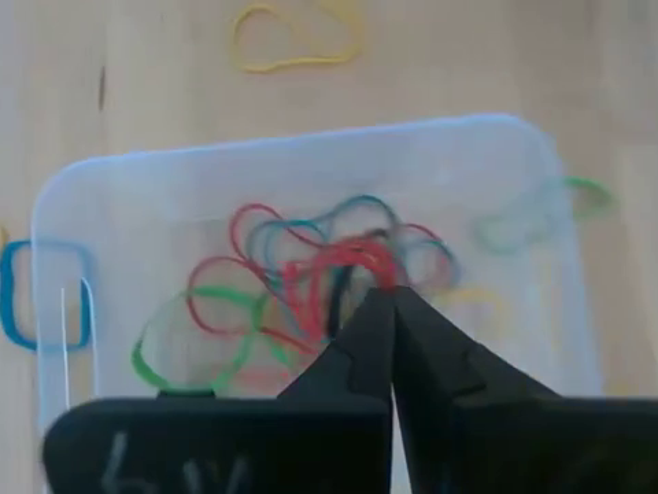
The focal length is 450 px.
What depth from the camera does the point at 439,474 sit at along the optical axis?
0.067m

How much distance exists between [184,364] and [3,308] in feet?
0.330

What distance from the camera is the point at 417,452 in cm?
7.7

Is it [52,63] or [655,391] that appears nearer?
[655,391]

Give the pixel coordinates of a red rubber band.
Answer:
(374, 254)

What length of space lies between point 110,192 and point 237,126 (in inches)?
3.08

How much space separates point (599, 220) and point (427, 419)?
0.733 ft

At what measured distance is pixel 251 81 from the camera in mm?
255

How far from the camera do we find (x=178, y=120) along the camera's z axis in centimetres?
25.2

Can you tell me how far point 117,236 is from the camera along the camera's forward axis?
0.798ft

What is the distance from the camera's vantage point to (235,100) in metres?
0.253

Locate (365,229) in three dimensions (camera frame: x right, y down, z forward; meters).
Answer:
(0.020, -0.009, 0.241)

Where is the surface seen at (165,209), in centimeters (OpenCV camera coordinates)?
(-8.9, -2.1, 24.5)

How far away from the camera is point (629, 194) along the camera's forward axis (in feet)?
0.807

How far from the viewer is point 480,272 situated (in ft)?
0.784

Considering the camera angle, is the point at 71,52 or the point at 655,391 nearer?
the point at 655,391

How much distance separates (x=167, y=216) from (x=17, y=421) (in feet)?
0.424
